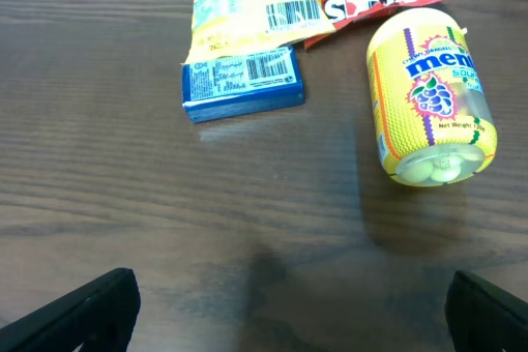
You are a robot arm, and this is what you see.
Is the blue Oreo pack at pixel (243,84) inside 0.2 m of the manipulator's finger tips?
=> Yes
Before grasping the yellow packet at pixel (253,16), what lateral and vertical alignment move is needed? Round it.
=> Left: 0.03 m, up: 0.06 m
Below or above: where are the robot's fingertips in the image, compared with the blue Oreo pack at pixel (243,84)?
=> Below
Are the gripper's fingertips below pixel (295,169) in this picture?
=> Yes
